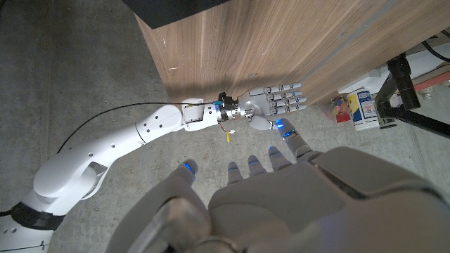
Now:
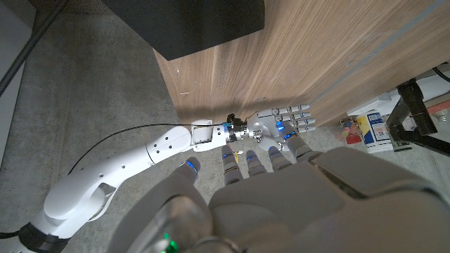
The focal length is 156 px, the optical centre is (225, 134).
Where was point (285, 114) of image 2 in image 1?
[276, 92]
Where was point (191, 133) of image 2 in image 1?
[182, 112]
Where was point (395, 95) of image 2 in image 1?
[385, 71]
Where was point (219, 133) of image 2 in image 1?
[210, 112]
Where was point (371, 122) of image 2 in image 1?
[360, 100]
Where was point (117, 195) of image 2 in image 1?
[110, 177]
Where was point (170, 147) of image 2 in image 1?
[160, 126]
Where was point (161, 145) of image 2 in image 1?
[151, 124]
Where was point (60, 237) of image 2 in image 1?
[54, 214]
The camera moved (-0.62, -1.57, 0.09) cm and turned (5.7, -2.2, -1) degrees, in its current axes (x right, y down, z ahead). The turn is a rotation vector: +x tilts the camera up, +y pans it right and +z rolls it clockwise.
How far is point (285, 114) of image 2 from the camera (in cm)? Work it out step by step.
Same point in image 1: (276, 92)
Lens distortion: small
Without the rotation = (276, 92) rotated by (-5.7, 2.2, 1) degrees = (282, 109)
Parallax in y = 109 − 114 = -5 px, too small to triangulate
Depth by eye ≈ 50.9 cm
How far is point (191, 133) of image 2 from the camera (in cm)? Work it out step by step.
Same point in image 1: (182, 112)
Lens distortion: small
Without the rotation = (182, 112) rotated by (-5.7, 2.2, 1) degrees = (189, 127)
Parallax in y = 127 − 133 = -6 px, too small to triangulate
Depth by eye ≈ 51.6 cm
